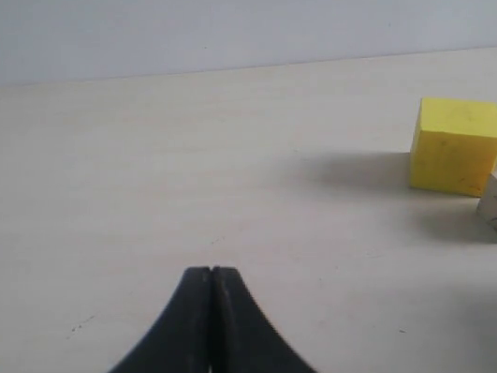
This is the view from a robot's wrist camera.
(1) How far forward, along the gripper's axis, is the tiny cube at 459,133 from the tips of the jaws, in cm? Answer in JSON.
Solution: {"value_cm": 26}
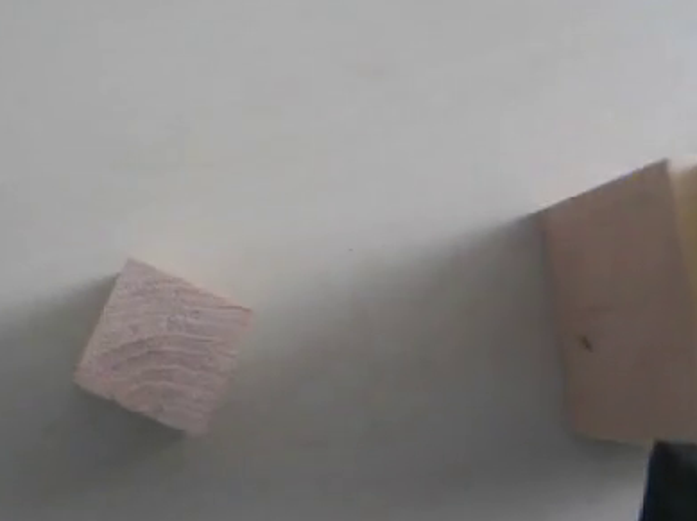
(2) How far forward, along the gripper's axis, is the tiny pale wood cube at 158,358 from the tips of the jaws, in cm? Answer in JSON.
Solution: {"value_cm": 11}
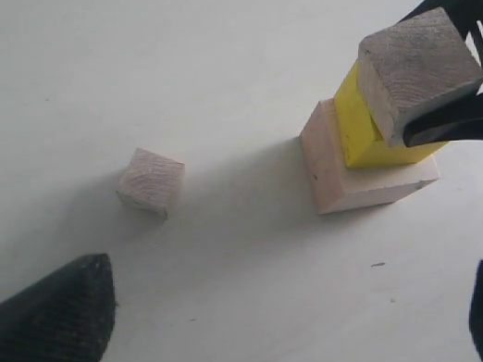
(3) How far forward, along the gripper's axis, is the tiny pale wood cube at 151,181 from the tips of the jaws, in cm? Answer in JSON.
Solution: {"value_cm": 22}
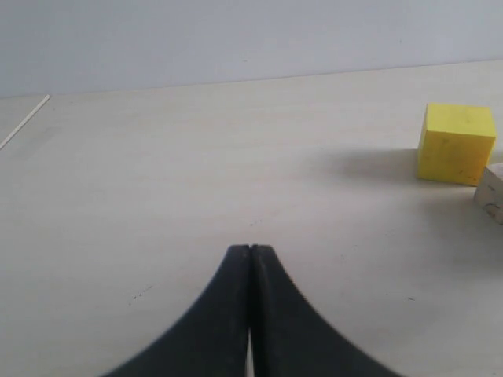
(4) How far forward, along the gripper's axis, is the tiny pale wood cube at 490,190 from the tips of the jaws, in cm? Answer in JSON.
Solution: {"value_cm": 23}
